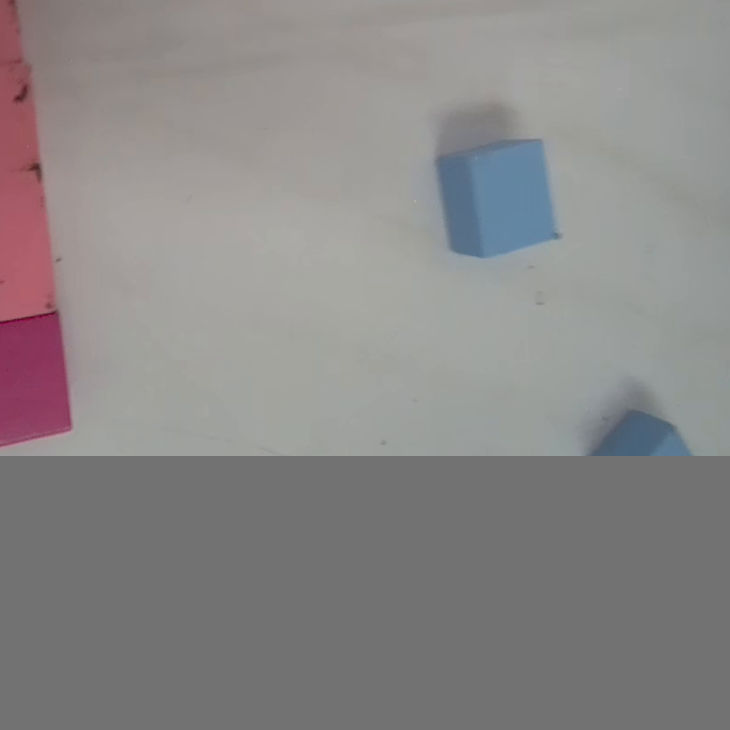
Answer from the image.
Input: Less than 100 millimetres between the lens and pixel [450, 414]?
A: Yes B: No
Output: B
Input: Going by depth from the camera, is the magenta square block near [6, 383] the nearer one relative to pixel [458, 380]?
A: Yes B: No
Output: A
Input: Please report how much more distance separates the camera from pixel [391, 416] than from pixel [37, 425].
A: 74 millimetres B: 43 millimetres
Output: A
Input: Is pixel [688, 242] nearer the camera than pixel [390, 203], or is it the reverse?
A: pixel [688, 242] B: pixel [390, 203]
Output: B
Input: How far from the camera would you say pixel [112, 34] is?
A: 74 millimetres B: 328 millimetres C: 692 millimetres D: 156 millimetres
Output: D
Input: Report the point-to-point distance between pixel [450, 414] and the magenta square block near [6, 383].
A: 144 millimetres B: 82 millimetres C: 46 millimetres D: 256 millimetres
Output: A
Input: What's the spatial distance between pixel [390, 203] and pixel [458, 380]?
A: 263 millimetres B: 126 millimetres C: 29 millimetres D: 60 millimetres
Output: D
